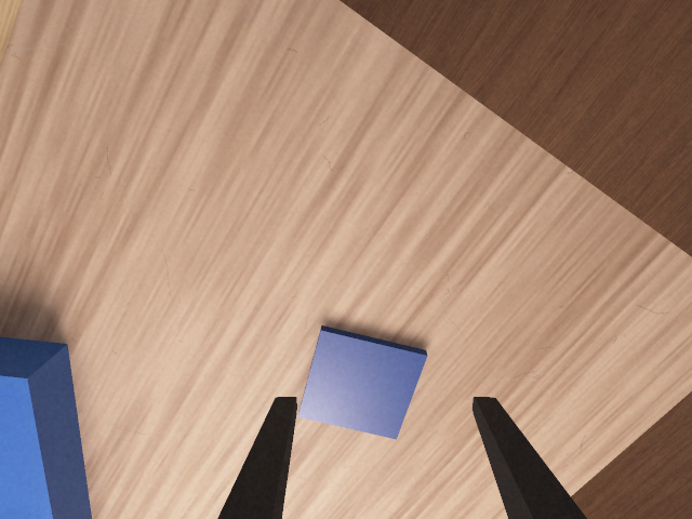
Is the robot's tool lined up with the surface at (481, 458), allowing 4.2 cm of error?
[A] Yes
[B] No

B

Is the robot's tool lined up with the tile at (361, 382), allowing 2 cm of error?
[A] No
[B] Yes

A

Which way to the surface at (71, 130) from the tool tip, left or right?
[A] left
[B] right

A

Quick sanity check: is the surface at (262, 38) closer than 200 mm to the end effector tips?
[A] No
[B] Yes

B

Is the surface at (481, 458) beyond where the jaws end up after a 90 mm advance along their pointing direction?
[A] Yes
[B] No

B

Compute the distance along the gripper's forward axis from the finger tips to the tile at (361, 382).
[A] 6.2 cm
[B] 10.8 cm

A

